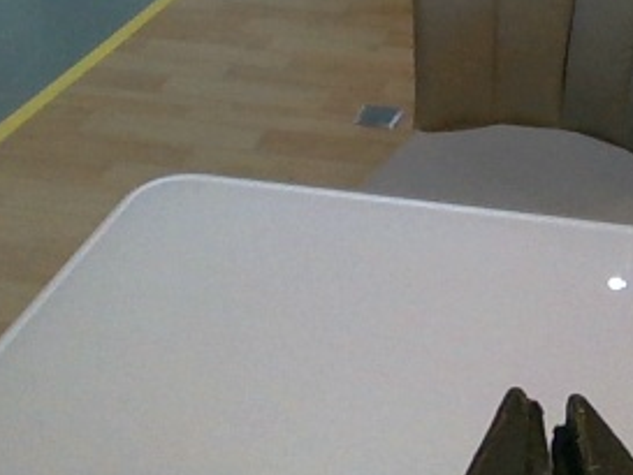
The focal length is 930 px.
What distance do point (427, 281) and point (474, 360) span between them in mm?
95

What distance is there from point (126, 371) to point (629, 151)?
3.280ft

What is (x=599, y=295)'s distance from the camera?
0.660 m

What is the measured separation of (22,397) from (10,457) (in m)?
0.053

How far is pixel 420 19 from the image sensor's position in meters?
1.358

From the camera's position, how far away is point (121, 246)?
2.485ft

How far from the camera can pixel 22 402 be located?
0.612m

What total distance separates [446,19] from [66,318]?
0.851m

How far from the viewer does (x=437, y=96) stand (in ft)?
4.725

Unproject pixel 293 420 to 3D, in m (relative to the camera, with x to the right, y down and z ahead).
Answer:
(-0.013, 0.112, 0.579)

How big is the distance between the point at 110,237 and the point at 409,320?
0.262 metres

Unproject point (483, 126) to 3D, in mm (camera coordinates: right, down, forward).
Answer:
(273, -182, 1493)

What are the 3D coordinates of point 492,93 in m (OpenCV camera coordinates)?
(0.278, -0.226, 1.434)

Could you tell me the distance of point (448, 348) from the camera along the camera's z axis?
0.624 meters

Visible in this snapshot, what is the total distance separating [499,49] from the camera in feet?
4.526

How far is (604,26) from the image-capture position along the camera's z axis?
128.8 cm

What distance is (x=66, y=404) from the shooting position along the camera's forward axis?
1.997 ft
